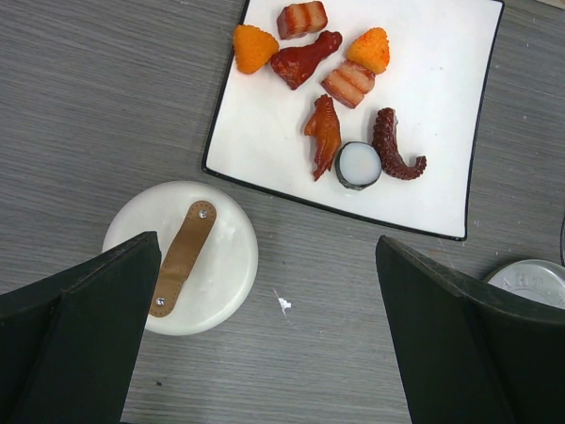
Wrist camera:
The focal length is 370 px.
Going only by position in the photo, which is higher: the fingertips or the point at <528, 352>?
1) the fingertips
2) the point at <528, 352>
1)
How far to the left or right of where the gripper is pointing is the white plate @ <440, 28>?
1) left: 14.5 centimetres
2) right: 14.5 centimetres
2)
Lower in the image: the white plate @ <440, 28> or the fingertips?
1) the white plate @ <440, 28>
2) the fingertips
2)
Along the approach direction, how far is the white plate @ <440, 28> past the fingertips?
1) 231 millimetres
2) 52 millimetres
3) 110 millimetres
1)
